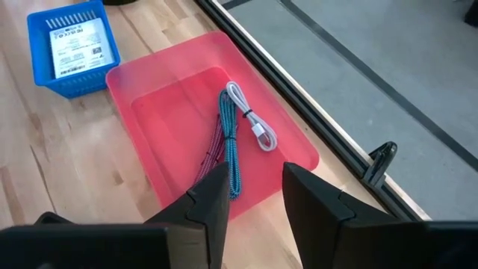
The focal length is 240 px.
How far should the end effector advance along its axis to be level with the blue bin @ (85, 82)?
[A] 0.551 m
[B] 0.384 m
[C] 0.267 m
C
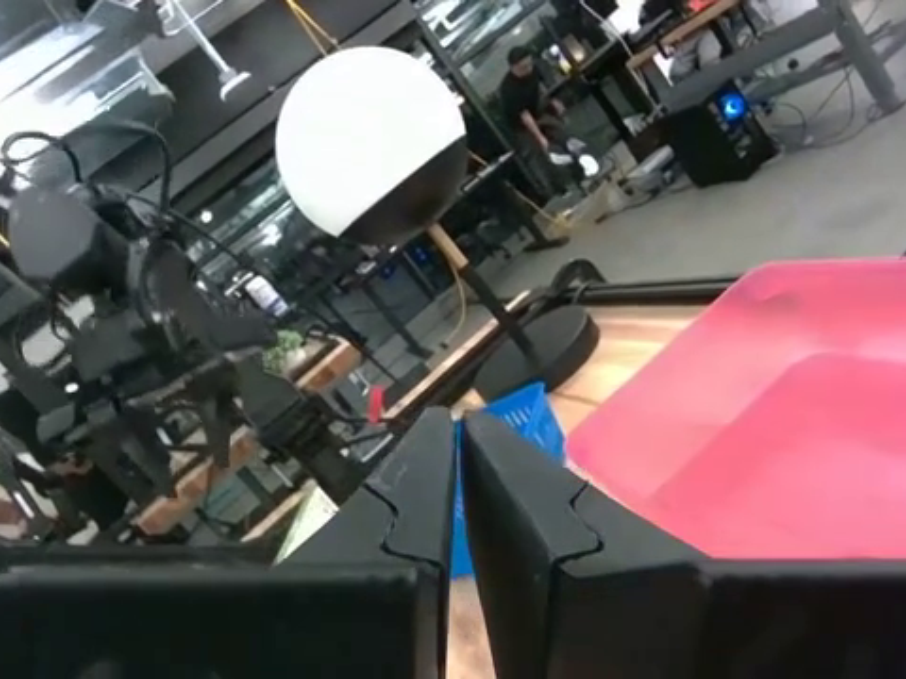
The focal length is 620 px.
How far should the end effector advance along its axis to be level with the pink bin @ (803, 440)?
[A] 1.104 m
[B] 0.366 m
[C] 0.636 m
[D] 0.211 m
D
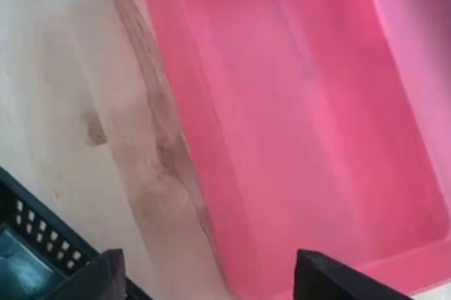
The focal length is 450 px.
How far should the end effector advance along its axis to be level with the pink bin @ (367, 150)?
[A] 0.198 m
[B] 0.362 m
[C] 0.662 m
A
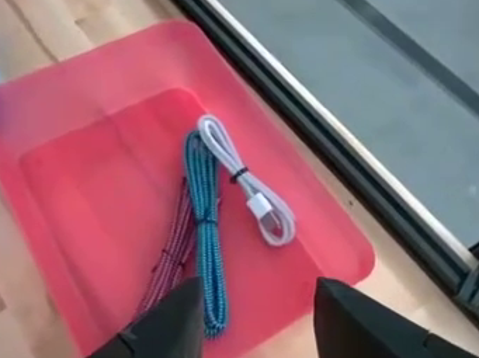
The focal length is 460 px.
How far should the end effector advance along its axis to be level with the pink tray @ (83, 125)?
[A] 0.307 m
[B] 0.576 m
A
